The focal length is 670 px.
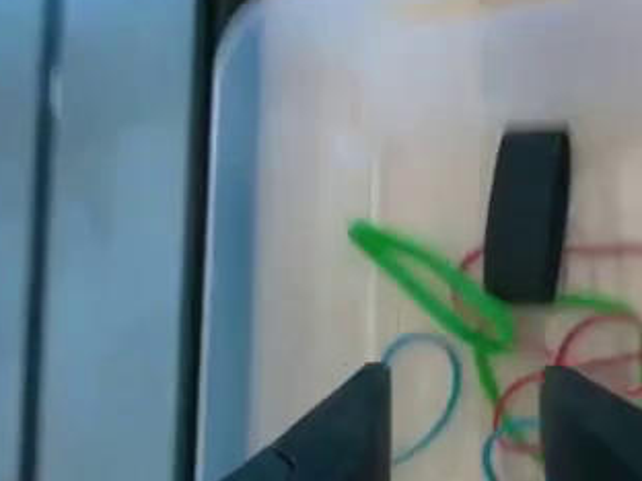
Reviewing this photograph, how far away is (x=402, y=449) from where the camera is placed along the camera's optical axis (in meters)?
0.232

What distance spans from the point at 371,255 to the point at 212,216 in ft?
0.243

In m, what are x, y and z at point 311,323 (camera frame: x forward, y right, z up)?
(0.261, -0.003, -0.033)

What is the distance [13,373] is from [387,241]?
0.713ft

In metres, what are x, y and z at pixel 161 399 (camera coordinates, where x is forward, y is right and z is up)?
(0.292, -0.068, -0.069)

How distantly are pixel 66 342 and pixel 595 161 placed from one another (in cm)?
25.3

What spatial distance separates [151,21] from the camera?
0.335 meters

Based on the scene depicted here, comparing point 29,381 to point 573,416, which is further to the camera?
point 29,381

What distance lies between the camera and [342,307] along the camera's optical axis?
0.836 ft

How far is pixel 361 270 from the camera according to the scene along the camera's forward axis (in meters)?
0.253

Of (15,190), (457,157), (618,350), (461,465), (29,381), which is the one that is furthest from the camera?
(15,190)

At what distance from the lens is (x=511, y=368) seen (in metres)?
0.216

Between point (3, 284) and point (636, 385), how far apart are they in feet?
1.028

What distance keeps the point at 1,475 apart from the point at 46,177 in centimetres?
15.2

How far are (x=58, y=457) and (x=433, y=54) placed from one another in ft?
0.815

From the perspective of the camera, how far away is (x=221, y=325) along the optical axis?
0.924 feet

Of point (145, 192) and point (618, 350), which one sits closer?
point (618, 350)

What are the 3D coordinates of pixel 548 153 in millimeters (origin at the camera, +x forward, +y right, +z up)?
(208, 73, 28)

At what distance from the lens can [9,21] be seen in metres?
0.401

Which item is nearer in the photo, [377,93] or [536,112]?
[536,112]

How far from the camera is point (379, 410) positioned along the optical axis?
8.8 cm

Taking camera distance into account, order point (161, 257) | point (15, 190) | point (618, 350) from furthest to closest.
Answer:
1. point (15, 190)
2. point (161, 257)
3. point (618, 350)

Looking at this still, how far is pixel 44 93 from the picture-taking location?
1.219 ft
